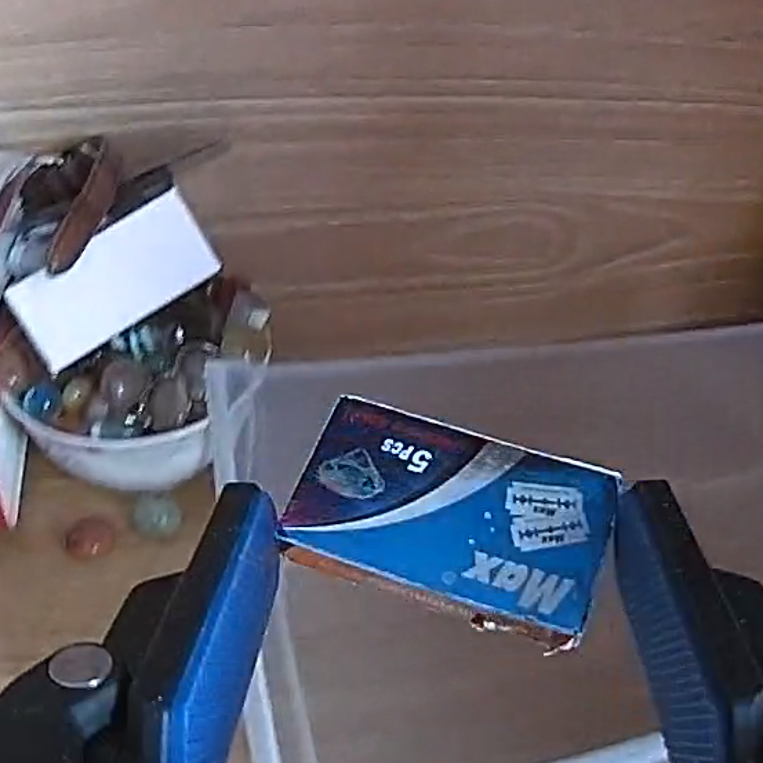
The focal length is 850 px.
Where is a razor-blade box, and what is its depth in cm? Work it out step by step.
Pixel: (447, 531)
Edge pixels: (299, 477), (604, 566)
Size in pixels = sqrt((604 - 299)^2 + (566 - 477)^2) = 318 px
Real size: about 4.5 cm
Distance = focal length * real size / size in pixels = 850 * 4.5 / 318 = 12.0 cm
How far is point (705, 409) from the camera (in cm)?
33.9
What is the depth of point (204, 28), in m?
0.31
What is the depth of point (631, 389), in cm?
32.0
